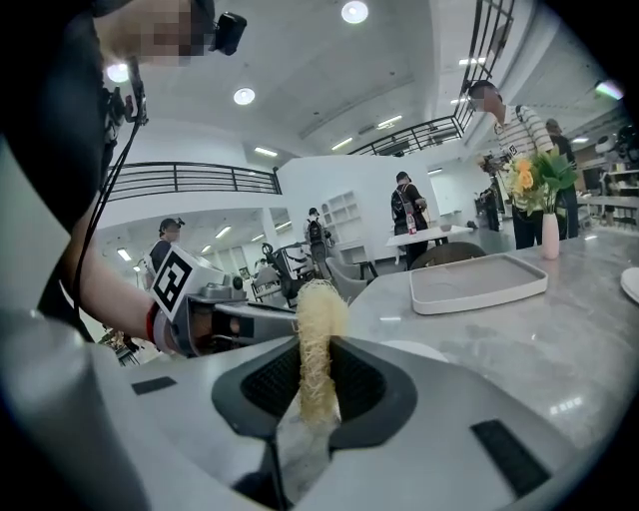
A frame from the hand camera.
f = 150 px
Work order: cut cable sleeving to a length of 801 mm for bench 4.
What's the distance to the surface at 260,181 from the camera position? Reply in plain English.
4035 millimetres.

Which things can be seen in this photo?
There is a tray, a vase of flowers, tables, chairs, shelves, several people and a pale fibrous object held in a gripper.

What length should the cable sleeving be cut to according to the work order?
801 mm

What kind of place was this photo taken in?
A large, bright indoor workspace

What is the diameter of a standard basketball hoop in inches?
18 inches

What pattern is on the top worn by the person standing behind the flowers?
It has horizontal stripes.

